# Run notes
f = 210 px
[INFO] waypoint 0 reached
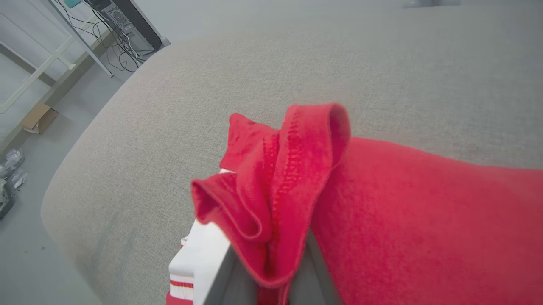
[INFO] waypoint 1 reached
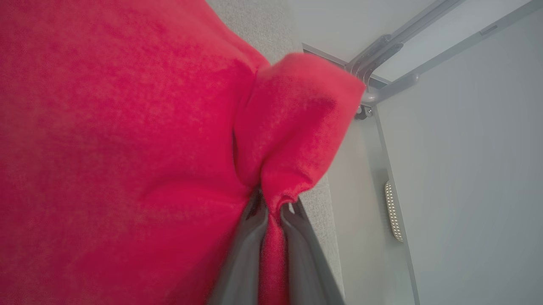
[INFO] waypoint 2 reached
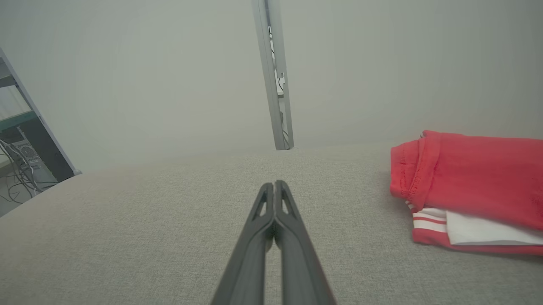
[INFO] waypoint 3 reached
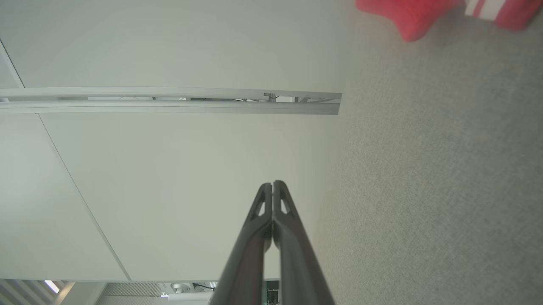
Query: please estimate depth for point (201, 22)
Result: 57 centimetres
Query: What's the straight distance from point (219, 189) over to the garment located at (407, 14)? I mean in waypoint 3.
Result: 75 centimetres
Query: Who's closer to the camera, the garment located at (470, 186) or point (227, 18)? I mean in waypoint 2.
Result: the garment located at (470, 186)
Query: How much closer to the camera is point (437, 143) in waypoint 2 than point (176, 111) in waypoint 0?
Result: 6 centimetres
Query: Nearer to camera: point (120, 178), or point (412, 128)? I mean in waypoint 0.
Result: point (412, 128)
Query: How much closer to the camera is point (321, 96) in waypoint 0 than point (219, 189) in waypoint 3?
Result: 59 centimetres
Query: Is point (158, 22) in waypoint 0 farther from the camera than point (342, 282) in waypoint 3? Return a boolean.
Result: true
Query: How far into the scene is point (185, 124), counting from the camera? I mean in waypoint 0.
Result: 29 centimetres
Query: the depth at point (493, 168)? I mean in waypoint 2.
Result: 22 centimetres
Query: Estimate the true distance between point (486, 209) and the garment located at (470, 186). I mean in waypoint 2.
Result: 3 centimetres
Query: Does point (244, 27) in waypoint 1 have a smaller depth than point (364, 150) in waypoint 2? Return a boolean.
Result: true
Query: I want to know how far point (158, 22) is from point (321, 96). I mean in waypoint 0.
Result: 97 centimetres
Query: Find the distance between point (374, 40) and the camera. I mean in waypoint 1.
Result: 67 centimetres
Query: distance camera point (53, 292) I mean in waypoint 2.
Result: 23 centimetres
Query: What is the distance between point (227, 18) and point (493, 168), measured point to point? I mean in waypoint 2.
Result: 70 centimetres
